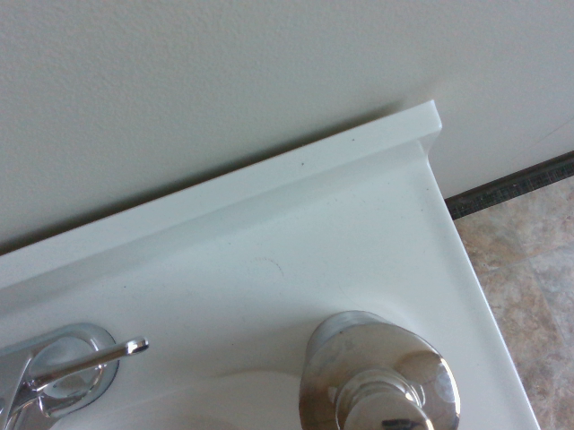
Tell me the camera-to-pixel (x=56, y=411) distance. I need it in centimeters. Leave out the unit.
34

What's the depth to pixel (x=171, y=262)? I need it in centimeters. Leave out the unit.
36

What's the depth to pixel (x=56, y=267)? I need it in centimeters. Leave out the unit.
31

